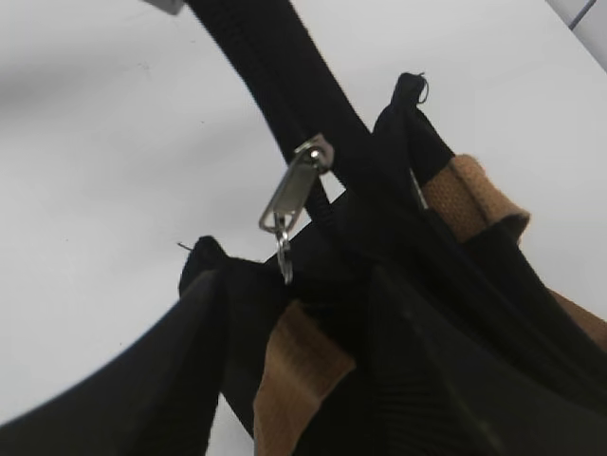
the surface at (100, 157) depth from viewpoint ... 37 centimetres
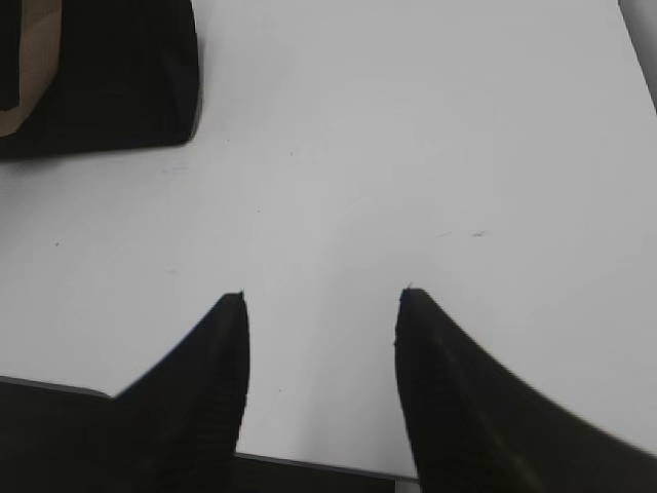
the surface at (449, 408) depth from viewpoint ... 8 centimetres
